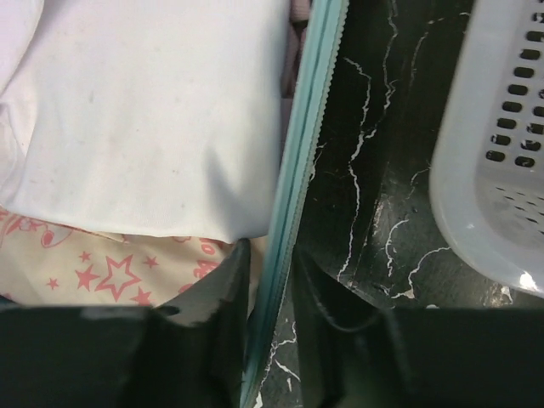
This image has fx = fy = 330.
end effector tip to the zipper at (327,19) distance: 9.3 centimeters.
